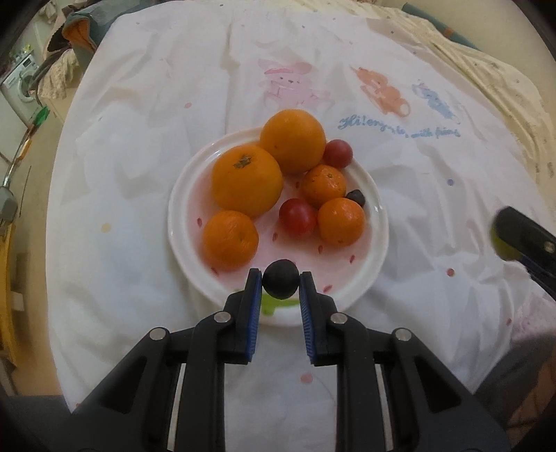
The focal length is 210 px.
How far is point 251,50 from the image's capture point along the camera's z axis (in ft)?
0.969

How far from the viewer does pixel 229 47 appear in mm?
286

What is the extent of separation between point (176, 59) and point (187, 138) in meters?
0.218

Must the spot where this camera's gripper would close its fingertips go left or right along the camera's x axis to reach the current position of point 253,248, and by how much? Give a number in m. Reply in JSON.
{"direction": "left", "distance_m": 0.019}

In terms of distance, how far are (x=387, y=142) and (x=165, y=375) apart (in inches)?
11.78

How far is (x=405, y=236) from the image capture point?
0.634 feet

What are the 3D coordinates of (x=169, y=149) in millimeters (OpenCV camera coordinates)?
(-117, -79, 197)

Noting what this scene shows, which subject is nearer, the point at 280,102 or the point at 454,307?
the point at 454,307

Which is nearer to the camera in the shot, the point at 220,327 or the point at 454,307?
the point at 220,327

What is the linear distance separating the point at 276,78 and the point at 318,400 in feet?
1.307

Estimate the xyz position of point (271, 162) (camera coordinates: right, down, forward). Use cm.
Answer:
(-0.6, -4.9, 16.9)

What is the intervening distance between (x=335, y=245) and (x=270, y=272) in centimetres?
7.6

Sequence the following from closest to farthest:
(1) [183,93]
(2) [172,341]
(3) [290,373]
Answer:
(2) [172,341], (3) [290,373], (1) [183,93]

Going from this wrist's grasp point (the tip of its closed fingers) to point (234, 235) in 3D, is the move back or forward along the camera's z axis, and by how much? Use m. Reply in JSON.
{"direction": "forward", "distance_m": 0.021}

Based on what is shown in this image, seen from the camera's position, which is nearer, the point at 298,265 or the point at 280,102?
the point at 298,265

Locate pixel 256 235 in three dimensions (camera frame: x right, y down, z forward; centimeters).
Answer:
(-1.7, 0.9, 16.4)

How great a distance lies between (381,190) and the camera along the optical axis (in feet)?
0.710

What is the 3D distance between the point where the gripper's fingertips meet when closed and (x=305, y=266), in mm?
59

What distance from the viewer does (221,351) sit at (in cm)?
6.3

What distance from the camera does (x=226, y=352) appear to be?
0.207 feet

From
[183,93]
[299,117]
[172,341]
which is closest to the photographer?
[172,341]

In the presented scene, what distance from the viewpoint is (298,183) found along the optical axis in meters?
0.209

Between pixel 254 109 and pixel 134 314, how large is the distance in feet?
0.845

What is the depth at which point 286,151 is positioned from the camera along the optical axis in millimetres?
181

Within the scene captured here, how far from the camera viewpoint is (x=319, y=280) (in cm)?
17.6

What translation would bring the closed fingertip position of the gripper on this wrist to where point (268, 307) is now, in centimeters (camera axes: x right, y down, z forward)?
(-0.7, 2.6, 1.7)

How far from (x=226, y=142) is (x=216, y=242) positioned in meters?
0.110
